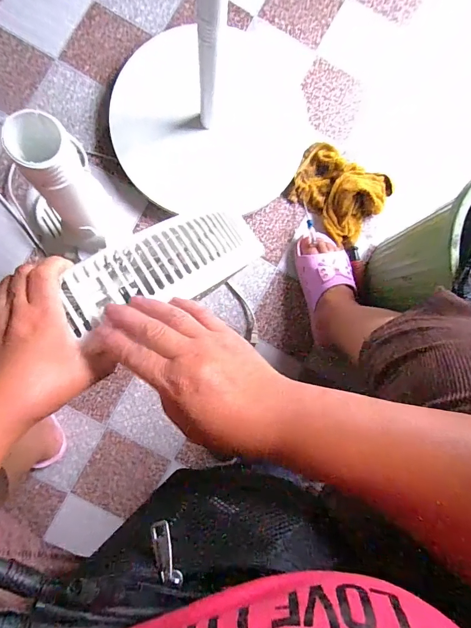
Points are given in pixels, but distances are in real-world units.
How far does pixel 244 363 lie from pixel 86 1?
2.674 ft

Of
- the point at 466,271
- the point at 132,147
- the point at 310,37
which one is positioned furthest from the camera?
the point at 310,37

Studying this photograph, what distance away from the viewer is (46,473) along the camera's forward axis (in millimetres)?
658

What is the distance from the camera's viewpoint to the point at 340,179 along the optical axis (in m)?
0.690

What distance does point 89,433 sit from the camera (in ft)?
2.231

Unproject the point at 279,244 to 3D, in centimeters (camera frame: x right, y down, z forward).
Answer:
(8.8, -13.8, 71.7)

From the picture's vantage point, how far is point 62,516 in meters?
0.660

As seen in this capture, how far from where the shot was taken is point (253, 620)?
0.517 feet

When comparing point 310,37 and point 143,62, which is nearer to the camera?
point 143,62

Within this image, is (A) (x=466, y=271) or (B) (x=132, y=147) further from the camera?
(B) (x=132, y=147)

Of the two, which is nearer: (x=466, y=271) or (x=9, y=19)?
(x=466, y=271)

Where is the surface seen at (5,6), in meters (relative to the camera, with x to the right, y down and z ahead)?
(-0.435, -0.581, 0.684)

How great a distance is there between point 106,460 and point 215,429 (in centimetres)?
53.0

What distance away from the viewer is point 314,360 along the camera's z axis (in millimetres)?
710

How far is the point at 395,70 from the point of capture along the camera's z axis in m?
0.735

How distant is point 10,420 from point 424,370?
330 mm

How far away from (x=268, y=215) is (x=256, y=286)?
0.143 meters

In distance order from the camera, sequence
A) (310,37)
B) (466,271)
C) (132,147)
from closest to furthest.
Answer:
(466,271) < (132,147) < (310,37)

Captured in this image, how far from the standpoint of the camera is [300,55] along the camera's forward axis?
717 millimetres

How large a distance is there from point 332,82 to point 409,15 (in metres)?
0.214

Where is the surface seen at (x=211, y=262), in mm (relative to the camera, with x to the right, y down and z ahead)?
(-23, -50, 347)

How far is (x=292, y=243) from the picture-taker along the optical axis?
28.19 inches
